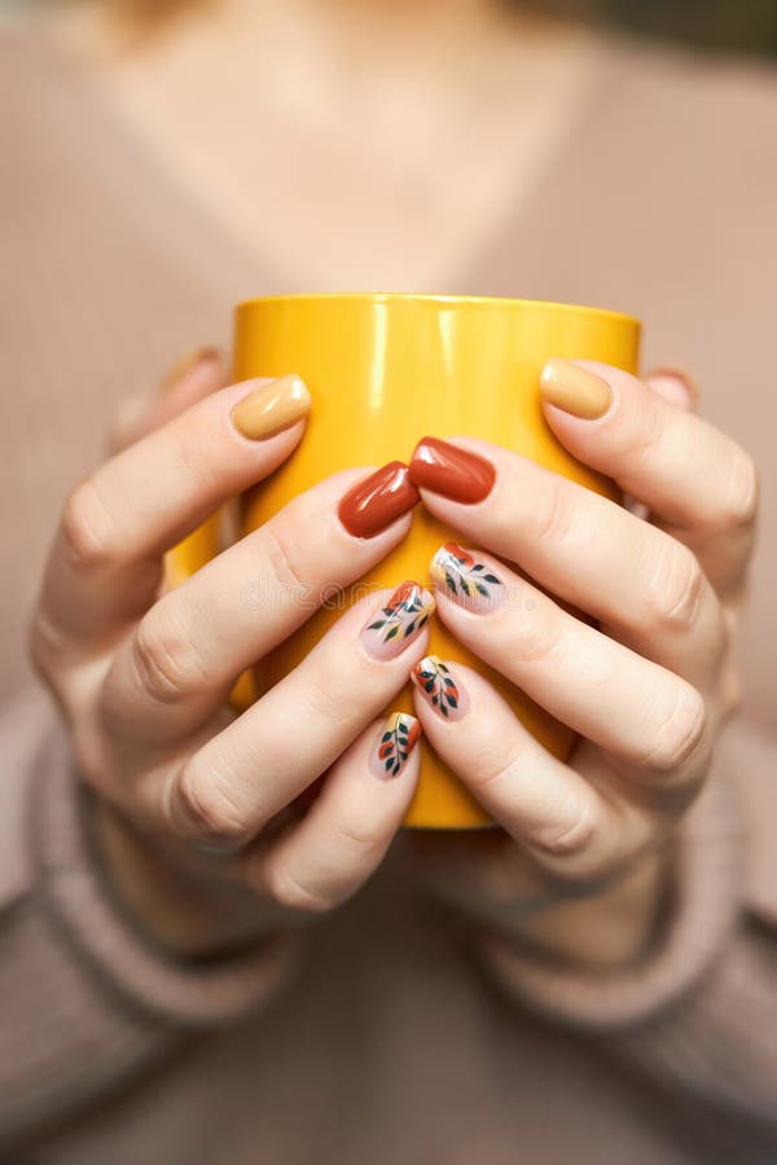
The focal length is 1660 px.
> Camera-to-yellow mug range (centimetres)? Number only.
29.6
> Judging by depth only, is the ribbed sweater cuff at (x=118, y=933) nearer to the viewer than the spot at pixel (x=8, y=311)? (yes/no)
Yes.
> How far away does the spot at pixel (x=118, y=895) sit from the point where this was shot (centimetres)? Number only.
39.3
> Where along the depth axis is the spot at pixel (x=755, y=839), counting from the camera (centimetres)? Number only.
40.3
